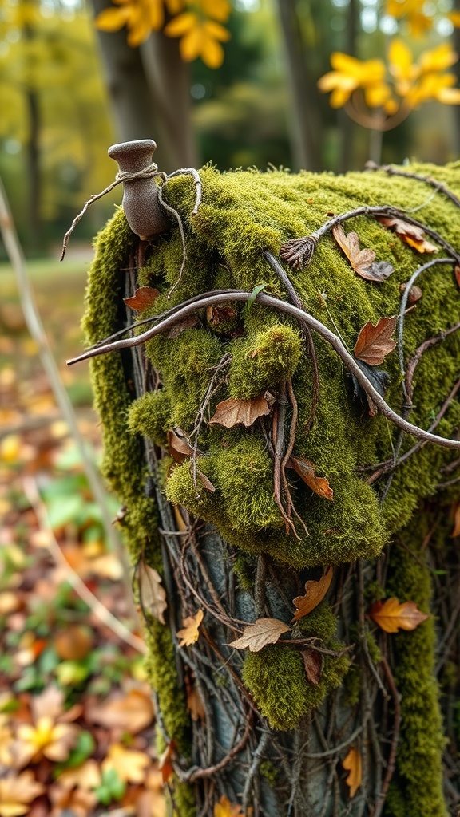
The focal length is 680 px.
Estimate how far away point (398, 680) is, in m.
0.73
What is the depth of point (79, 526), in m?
1.59
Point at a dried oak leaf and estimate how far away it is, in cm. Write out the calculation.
Location: (396, 615)
Endpoints: (369, 613), (428, 617)
Span in the image = sqrt((428 - 369)^2 + (617 - 613)^2) = 59 px
Actual span ≈ 6.1 cm
Depth = focal length * actual span / span in the image = 680 * 6.1 / 59 = 70.3 cm
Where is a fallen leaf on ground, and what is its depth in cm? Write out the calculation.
Location: (123, 712)
Endpoints: (85, 716), (152, 709)
Span in the image = sqrt((152 - 85)^2 + (716 - 709)^2) = 67 px
Actual span ≈ 11.7 cm
Depth = focal length * actual span / span in the image = 680 * 11.7 / 67 = 118.7 cm
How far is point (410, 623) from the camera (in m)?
0.69
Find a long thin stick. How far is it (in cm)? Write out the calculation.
Location: (73, 576)
Endpoints: (23, 481), (142, 653)
Span in the image = sqrt((142 - 23)^2 + (653 - 481)^2) = 209 px
Actual span ≈ 43.7 cm
Depth = focal length * actual span / span in the image = 680 * 43.7 / 209 = 142.2 cm
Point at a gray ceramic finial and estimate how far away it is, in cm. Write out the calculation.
Location: (140, 189)
Endpoints: (129, 142), (150, 237)
Span in the image = sqrt((150 - 129)^2 + (237 - 142)^2) = 97 px
Actual span ≈ 8.2 cm
Depth = focal length * actual span / span in the image = 680 * 8.2 / 97 = 57.5 cm
